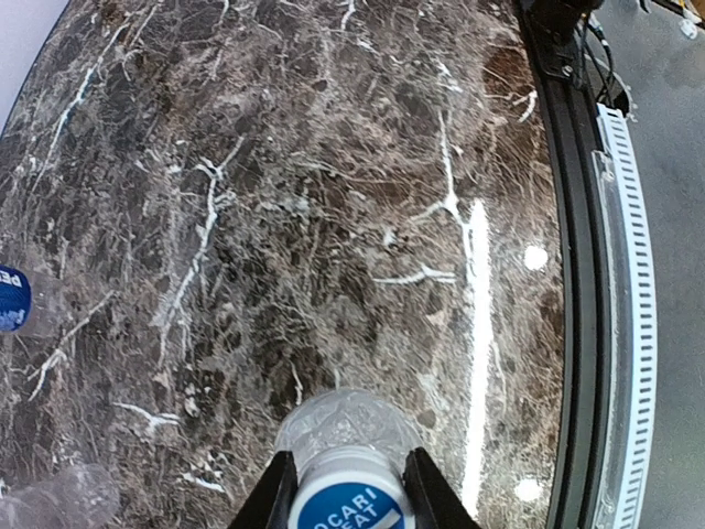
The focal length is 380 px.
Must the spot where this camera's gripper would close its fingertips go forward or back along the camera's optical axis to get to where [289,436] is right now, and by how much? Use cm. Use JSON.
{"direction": "forward", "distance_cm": 18.7}

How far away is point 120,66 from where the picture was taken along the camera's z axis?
14.72 inches

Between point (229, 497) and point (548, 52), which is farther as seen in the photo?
point (548, 52)

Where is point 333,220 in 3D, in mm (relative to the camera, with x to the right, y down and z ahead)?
(-9, -39, 326)

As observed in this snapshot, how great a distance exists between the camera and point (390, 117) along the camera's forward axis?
349mm

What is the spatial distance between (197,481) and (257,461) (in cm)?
6.1

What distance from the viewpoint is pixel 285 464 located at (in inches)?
3.24

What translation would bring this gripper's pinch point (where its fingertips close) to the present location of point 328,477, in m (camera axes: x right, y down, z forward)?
(-0.006, -0.006, -0.016)

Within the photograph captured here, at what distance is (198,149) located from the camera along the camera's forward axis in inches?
13.54

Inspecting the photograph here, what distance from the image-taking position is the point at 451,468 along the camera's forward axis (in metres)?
0.280

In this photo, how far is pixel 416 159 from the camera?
1.111 feet

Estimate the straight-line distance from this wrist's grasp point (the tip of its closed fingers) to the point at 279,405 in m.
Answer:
0.217

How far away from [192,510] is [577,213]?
0.463 m

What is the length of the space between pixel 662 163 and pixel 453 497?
0.494m

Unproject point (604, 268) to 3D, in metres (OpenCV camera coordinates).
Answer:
(0.259, 0.003, 0.314)

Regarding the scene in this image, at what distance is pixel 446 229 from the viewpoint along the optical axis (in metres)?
0.324

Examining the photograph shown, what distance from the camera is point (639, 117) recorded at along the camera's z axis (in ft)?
1.156

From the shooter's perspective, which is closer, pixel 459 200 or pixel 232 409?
pixel 232 409

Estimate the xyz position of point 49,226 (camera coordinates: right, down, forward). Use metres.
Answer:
(-0.327, -0.044, 0.330)

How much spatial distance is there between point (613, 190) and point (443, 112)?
0.669ft

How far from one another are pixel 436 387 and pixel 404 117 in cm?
25.2

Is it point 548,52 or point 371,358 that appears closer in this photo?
point 371,358

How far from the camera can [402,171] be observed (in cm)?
33.6

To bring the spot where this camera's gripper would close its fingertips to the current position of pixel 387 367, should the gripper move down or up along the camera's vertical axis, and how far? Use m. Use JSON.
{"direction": "down", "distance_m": 0.029}

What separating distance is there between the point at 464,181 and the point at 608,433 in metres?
0.287
